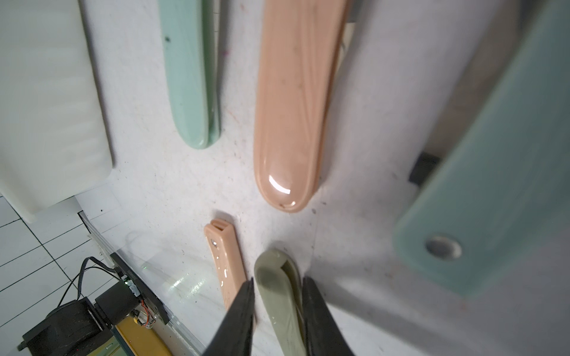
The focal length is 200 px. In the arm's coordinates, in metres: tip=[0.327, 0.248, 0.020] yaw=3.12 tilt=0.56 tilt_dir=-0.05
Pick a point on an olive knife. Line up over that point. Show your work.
Olive knife: at (271, 271)
Spot straight below the gripper: (278, 292)
Gap right in the image ≈ -0.003 m
Gap up in the image ≈ 0.012 m
Image right, in the arm's axes = (cos(yaw), sin(yaw)) = (cos(3.12), sin(3.12)) = (-1.000, 0.022)
Image up, in the arm's axes = (-sin(yaw), cos(yaw)) = (-0.022, -1.000)
Move = gap right × image right + gap up × image up = -0.003 × (-1.000, 0.022) + 0.012 × (-0.022, -1.000) = (0.003, -0.012) m
Target = tip + move = (0.327, 0.248) + (0.003, -0.012) = (0.330, 0.236) m
Distance to move = √(0.003² + (-0.012)²) = 0.012 m
Lined up already (within 0.02 m)? 0.012 < 0.02, so yes
